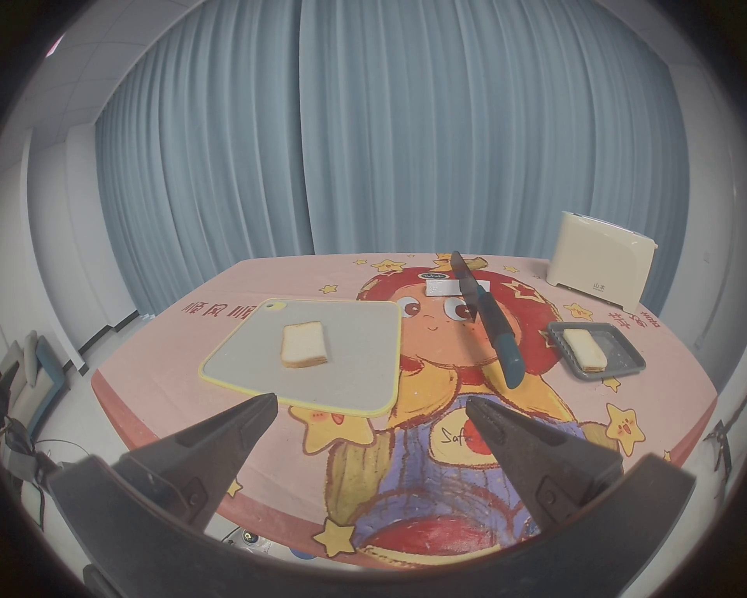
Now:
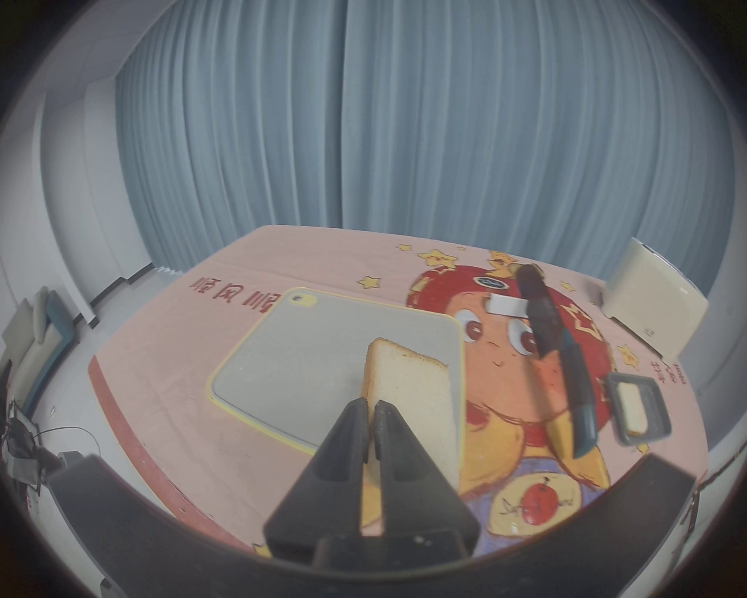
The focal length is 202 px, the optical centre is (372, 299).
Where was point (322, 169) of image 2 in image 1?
[291, 207]
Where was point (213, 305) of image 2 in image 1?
[202, 319]
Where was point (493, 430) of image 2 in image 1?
[427, 374]
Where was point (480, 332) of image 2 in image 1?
[417, 309]
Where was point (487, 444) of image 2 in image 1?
[421, 384]
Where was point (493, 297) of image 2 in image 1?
[428, 283]
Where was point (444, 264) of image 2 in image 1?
[393, 269]
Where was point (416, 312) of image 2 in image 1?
[363, 302]
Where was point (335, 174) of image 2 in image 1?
[303, 211]
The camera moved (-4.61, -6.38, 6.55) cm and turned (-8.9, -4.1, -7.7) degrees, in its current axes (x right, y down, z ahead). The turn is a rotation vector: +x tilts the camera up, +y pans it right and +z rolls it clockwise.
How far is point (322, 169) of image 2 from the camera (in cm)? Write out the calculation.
Match in image 1: (291, 207)
Lens distortion: too large to triangulate
Depth ~ 84.0 cm
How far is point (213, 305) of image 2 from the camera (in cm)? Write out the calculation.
Match in image 1: (202, 319)
Lens distortion: too large to triangulate
Depth ~ 27.6 cm
